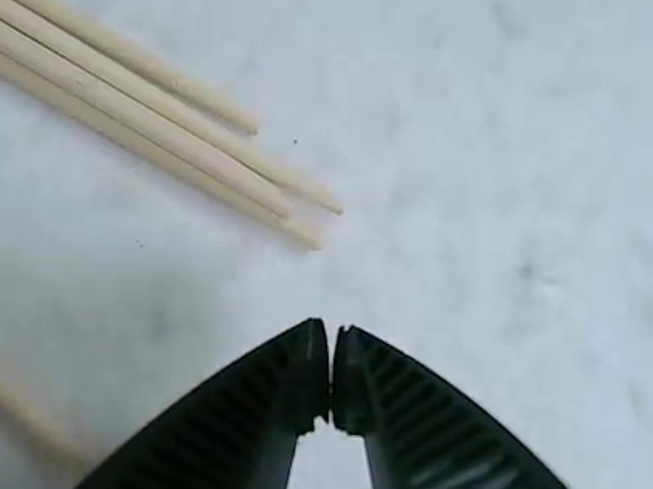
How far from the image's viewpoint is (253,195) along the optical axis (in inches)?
7.00

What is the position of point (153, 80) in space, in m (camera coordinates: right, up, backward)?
(-0.044, 0.042, -0.184)

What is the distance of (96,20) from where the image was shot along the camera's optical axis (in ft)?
0.60

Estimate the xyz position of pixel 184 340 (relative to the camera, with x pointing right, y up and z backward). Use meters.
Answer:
(-0.033, -0.022, -0.165)

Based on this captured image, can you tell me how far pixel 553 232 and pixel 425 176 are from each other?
0.138ft

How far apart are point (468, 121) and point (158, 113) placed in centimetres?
8.8

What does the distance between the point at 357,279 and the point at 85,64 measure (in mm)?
86

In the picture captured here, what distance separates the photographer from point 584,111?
21.7cm

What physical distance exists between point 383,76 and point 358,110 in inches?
0.57

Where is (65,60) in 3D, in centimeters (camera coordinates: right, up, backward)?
(-6.4, 4.5, -17.7)

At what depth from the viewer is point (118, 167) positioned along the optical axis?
0.17m

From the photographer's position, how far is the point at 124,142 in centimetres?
17.5

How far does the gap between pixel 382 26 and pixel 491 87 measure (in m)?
0.04

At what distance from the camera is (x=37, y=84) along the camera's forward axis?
6.85 inches

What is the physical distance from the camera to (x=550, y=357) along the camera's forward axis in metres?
0.19

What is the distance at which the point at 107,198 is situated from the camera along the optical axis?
0.17 metres

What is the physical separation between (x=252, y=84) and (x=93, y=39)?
0.132 ft

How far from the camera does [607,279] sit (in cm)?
20.0
